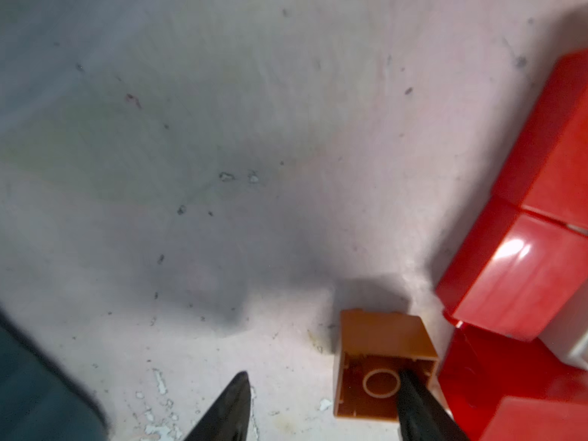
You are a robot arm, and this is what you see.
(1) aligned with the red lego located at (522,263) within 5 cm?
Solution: Nope.
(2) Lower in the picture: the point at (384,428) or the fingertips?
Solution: The point at (384,428).
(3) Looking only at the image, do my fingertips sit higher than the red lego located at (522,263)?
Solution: Nope.
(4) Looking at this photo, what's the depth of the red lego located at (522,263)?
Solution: Around 7.8 cm.
